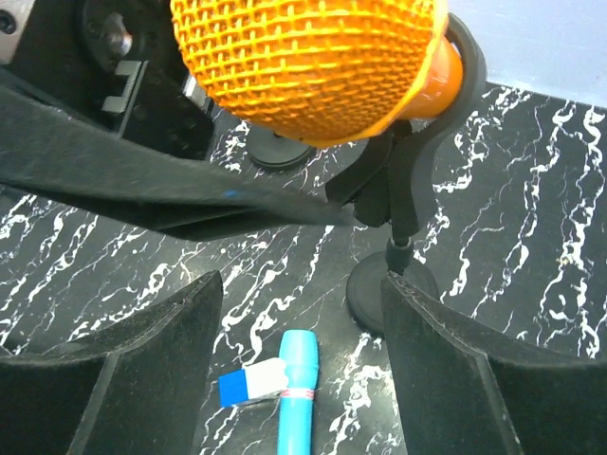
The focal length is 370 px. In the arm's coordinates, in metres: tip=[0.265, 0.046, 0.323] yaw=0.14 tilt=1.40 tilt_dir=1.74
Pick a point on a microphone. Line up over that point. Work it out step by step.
Microphone: pixel (323, 73)
Spot straight below the gripper: (343, 388)
Gap right in the image ≈ 0.018 m (measured in the arm's xy plane; from this camera angle, the point appears left of the landing spot)
Gap up in the image ≈ 0.020 m
Image right, in the arm's axes = (cos(yaw), sin(yaw)) = (cos(0.14), sin(0.14)) = (0.990, 0.140)
Image up, in the arm's axes = (-sin(yaw), cos(yaw)) = (-0.140, 0.990)
Move = gap right · image right + gap up · image up = 0.018 · (0.990, 0.140) + 0.020 · (-0.140, 0.990) = (0.015, 0.022) m
New position = tip + move = (0.265, 0.046) + (0.015, 0.022) = (0.280, 0.068) m
Length of the move = √(0.015² + 0.022²) = 0.027 m
Lined up before the move (within 0.02 m)? 0.027 ≥ 0.02, so no
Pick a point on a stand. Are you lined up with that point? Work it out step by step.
Stand: pixel (386, 184)
Spot straight below the gripper: (343, 388)
Gap right in the image ≈ 0.040 m
Gap up in the image ≈ 0.052 m
Image right, in the arm's axes = (cos(yaw), sin(yaw)) = (cos(0.14), sin(0.14)) = (0.990, 0.140)
Image up, in the arm's axes = (-sin(yaw), cos(yaw)) = (-0.140, 0.990)
Move = gap right · image right + gap up · image up = 0.040 · (0.990, 0.140) + 0.052 · (-0.140, 0.990) = (0.032, 0.057) m
New position = tip + move = (0.265, 0.046) + (0.032, 0.057) = (0.297, 0.103) m
Length of the move = √(0.032² + 0.057²) = 0.065 m
Lined up (within 0.02 m)? 0.065 ≥ 0.02, so no
